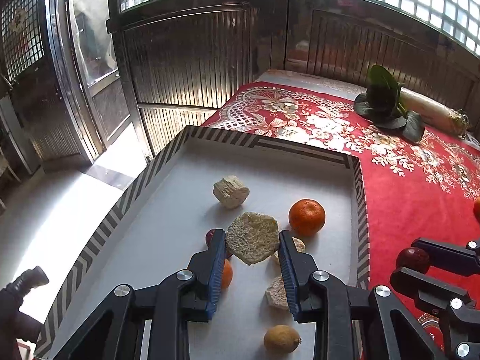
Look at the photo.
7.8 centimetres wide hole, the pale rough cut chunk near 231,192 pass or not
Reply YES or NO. YES
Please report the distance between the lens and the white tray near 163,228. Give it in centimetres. 19.3 centimetres
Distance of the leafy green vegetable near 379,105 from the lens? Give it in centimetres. 35.0 centimetres
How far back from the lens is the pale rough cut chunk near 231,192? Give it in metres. 0.193 metres
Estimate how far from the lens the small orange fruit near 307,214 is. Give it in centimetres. 17.5 centimetres
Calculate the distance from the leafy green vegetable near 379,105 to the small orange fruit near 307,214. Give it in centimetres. 33.8 centimetres
